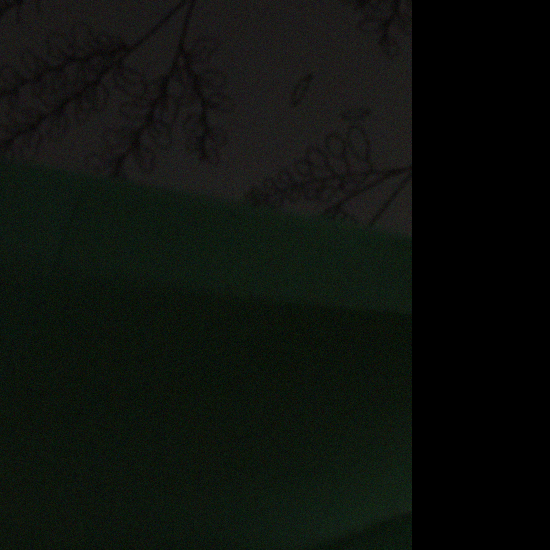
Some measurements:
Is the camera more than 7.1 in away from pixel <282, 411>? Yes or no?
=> no
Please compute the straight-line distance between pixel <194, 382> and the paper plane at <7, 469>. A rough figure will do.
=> approx. 1 in
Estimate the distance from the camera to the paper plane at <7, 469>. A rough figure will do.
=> approx. 4 in
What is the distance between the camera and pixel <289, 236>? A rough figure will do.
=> approx. 4 in
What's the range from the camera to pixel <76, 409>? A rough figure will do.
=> approx. 4 in
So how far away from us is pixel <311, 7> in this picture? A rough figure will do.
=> approx. 5 in
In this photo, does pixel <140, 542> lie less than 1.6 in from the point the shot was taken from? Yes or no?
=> no
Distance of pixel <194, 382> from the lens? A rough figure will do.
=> approx. 4 in
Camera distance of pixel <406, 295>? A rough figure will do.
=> approx. 4 in
